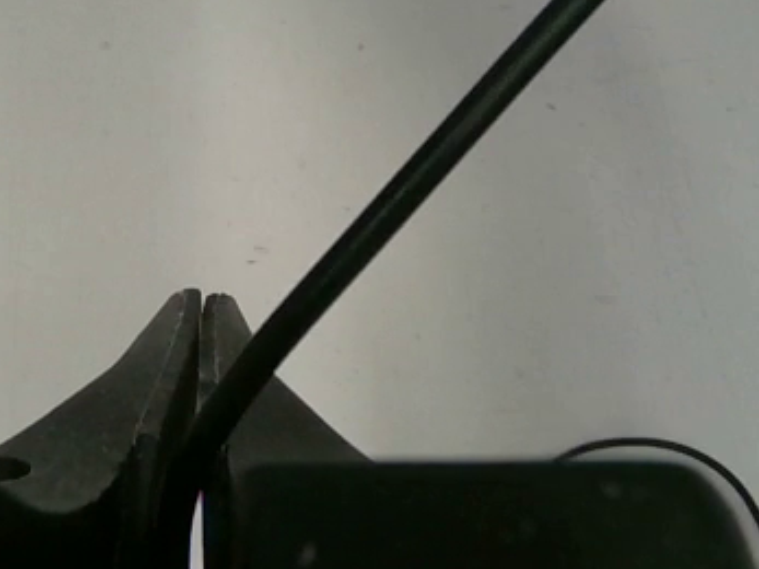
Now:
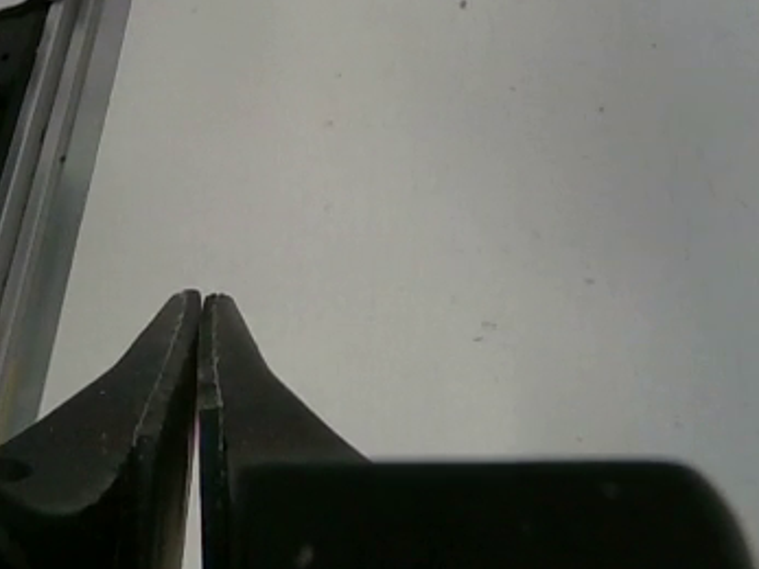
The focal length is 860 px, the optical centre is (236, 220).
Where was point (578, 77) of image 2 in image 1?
[340, 15]
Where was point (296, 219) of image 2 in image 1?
[74, 143]
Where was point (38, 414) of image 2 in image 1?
out of view
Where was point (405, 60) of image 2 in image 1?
out of view
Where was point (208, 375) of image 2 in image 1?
on the gripper
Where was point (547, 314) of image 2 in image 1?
[311, 238]
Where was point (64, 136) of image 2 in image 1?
out of view
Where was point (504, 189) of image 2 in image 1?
[273, 119]
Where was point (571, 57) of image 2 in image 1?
out of view
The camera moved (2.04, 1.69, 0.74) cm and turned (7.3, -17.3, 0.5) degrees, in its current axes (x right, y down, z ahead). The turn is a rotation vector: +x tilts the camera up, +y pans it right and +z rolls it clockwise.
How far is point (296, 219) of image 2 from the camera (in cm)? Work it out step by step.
Match in image 1: (74, 143)
Lens distortion: small
With the camera's turn undone = (74, 143) rotated by (-7.3, 17.3, -0.5) degrees = (336, 254)
Disparity in x = 336 - 296 = 40 px
Pixels from centre = 336 - 236 = 100 px
Depth = (focal length × move right - pixels from centre × move ahead) / disparity = (860 × 2.04 - 100 × 0.74) / 40 = (1754.4 - 74) / 40 = 1680.4 / 40 = 42.0 cm
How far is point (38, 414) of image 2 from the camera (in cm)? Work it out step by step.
Match in image 1: out of view, so can't triangulate
Estimated depth ≈ 39.0 cm
